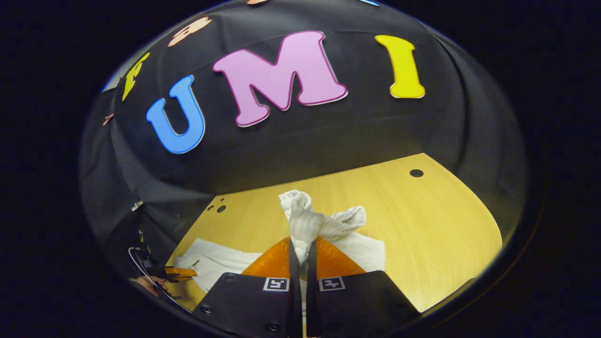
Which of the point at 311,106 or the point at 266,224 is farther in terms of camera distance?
the point at 266,224

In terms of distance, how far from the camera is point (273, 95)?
39.5 cm

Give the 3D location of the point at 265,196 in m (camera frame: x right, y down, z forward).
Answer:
(-0.171, 0.126, 0.687)

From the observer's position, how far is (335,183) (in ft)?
1.85

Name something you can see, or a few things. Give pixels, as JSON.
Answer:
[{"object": "gathered elastic waist", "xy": [305, 220]}]

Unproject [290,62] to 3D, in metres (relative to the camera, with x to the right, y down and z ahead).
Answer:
(-0.031, -0.362, 0.323)

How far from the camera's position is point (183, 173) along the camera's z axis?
600 mm

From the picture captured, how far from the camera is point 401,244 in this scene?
24.1cm

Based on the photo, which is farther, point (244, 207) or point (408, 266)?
point (244, 207)

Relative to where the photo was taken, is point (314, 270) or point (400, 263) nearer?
point (314, 270)

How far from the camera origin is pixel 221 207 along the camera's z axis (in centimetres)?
73.0

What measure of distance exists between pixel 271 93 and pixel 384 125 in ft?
1.31

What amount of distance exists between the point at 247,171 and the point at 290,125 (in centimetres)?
30.2

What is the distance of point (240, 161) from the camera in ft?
1.90

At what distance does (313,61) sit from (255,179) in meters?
0.57

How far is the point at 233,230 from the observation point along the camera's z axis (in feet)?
1.76

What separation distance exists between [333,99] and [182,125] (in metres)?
0.58

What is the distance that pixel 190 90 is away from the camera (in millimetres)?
348
